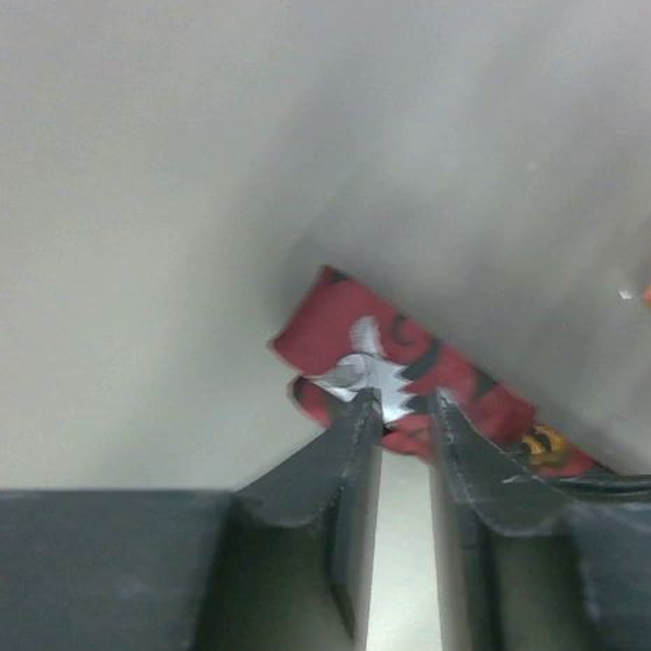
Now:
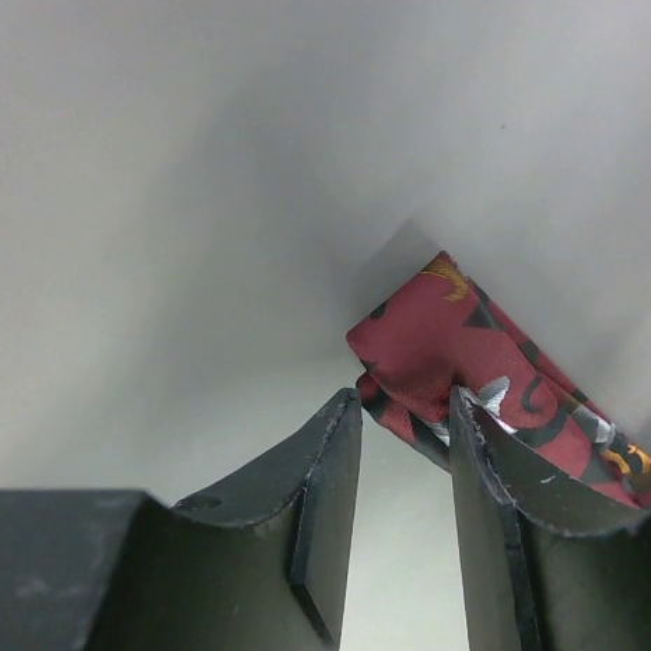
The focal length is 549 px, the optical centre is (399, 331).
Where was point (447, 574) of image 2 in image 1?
[397, 546]
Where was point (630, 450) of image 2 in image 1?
[536, 430]
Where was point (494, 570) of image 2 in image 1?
on the gripper
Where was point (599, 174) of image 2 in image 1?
[471, 203]
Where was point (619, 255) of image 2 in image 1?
[501, 265]
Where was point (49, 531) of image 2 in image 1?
on the gripper
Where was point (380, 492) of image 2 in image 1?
hidden
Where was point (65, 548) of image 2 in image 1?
on the gripper
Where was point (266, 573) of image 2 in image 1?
on the gripper
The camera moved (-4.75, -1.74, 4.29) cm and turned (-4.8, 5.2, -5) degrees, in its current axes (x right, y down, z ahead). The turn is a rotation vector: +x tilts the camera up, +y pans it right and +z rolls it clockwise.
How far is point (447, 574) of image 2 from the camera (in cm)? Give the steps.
In image 1: (397, 546)
Lens distortion: small
Corrected for the turn = (397, 546) rotated by (4.8, -5.2, 5) degrees = (331, 493)
Parallax in x = 331 - 447 = -116 px
Pixels from centre = 331 - 399 = -68 px
Depth = (focal length * move right - pixels from centre * move ahead) / parallax = (549 * (-4.75) - (-68) * 4.29) / (-116) = (-2607.75 - (-291.72)) / (-116) = -2316.03 / (-116) = 20.0 cm
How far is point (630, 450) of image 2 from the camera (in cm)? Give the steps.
In image 1: (536, 430)
Lens distortion: small
Corrected for the turn = (536, 430) rotated by (4.8, -5.2, 5) degrees = (476, 391)
Parallax in x = 476 - 630 = -154 px
Pixels from centre = 476 - 399 = 77 px
Depth = (focal length * move right - pixels from centre * move ahead) / parallax = (549 * (-4.75) - 77 * 4.29) / (-154) = (-2607.75 - 330.33) / (-154) = -2938.08 / (-154) = 19.1 cm
